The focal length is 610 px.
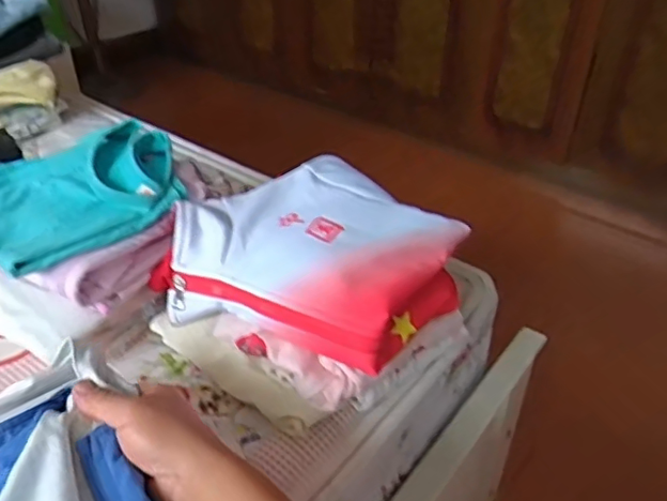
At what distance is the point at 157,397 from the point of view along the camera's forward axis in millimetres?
432

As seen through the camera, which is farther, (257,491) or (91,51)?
(91,51)

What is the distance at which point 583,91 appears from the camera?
2.504 m

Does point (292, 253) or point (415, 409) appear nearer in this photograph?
point (292, 253)

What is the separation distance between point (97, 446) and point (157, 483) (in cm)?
4.8

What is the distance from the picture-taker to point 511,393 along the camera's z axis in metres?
0.972

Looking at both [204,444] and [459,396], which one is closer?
[204,444]

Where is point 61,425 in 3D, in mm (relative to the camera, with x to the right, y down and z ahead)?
(-183, 118, 416)

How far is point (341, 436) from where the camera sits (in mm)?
549

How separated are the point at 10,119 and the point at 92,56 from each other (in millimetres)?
1637

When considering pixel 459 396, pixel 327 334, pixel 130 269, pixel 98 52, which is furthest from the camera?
pixel 98 52

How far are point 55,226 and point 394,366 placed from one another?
1.125 feet

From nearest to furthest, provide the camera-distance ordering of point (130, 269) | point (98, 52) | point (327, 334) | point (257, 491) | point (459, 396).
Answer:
point (257, 491), point (327, 334), point (130, 269), point (459, 396), point (98, 52)

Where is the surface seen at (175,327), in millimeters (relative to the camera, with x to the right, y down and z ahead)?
(-152, 74, 591)

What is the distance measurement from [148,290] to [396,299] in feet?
0.850

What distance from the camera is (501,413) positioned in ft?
3.268

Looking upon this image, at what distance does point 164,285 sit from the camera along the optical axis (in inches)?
23.30

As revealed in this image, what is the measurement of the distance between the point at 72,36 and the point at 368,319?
2.328 m

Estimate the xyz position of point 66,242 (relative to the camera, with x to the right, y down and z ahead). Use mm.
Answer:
(-238, -7, 550)

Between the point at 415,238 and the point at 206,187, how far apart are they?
217 mm

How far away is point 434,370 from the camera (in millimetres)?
648

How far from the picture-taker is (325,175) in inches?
24.98

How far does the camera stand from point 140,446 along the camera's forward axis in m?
0.407
